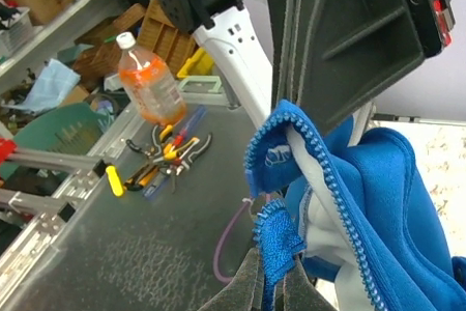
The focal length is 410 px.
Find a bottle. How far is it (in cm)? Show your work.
Location: (149, 83)
Edges: (121, 34), (173, 125)
Apparent size = √((173 − 121)² + (125 − 34)²) = 105 px
Real size ≈ 20.1 cm
Distance from the camera = focal length × real size / apparent size = 410 × 20.1 / 105 = 78.5 cm
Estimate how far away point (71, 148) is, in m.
1.427
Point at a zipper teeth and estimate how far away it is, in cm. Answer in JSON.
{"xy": [275, 119], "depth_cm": 13.2}
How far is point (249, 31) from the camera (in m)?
0.498
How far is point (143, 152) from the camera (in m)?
0.852
